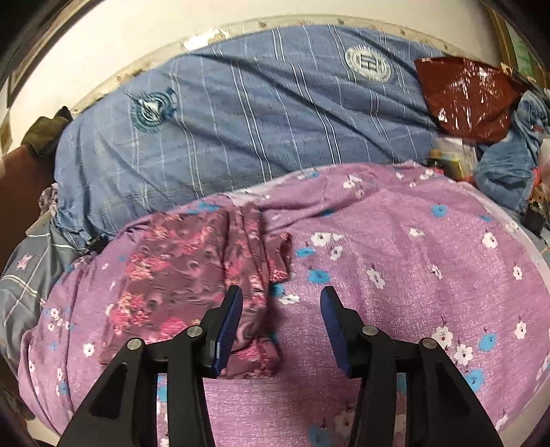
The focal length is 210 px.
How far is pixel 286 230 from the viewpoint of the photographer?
0.307 m

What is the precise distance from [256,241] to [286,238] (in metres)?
0.041

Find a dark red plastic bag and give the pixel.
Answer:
[468, 100]

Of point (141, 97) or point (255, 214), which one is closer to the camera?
point (255, 214)

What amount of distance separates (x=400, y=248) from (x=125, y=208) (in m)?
0.579

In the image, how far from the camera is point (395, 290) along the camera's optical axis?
17.8 cm

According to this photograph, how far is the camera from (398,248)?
227 mm

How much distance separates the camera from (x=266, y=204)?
374mm

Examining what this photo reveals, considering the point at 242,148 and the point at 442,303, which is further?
the point at 242,148

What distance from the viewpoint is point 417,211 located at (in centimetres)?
26.5

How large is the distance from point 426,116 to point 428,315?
508mm

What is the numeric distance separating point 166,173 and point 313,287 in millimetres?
407

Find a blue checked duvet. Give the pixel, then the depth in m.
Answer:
(241, 124), 0.396 m

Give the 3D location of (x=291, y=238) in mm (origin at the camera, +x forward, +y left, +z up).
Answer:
(283, -16, -4)

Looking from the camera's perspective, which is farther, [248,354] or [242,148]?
[242,148]

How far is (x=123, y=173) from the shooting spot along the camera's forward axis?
0.409 m

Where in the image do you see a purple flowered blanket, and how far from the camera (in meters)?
(413, 275), 0.189 meters

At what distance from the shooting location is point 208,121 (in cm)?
38.8

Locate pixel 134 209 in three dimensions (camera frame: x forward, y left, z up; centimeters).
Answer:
(43.1, 35.8, 6.3)

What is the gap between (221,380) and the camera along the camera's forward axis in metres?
0.145
